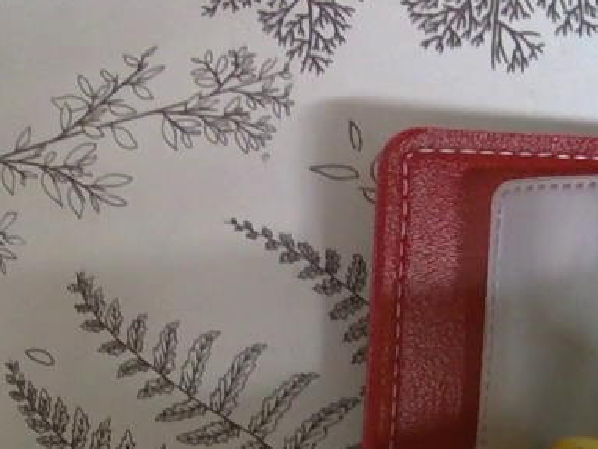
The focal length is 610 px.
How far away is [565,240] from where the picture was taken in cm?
9.7

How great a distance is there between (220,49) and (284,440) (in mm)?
67

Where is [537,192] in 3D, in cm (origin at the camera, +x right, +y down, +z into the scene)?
(3.6, -0.5, 9.6)

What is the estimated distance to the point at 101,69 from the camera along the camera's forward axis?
0.10 meters

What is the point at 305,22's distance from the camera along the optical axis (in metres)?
0.10

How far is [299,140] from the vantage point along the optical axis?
10.4 centimetres

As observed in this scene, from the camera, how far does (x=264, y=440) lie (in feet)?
0.33

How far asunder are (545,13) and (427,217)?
40 mm

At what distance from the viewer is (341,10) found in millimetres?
105

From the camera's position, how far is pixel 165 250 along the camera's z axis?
0.10m

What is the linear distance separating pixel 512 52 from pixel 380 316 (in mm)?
49

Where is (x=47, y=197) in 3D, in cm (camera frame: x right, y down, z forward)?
(-4.4, -0.5, 10.2)

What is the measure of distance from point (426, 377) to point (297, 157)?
1.60 inches

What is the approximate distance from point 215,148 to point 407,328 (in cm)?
4.3

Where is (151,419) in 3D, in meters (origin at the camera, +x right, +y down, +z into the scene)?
(-0.025, 0.033, 0.101)

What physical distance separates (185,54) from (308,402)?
0.205 feet

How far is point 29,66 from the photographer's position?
103 mm

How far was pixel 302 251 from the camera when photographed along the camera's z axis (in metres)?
0.10
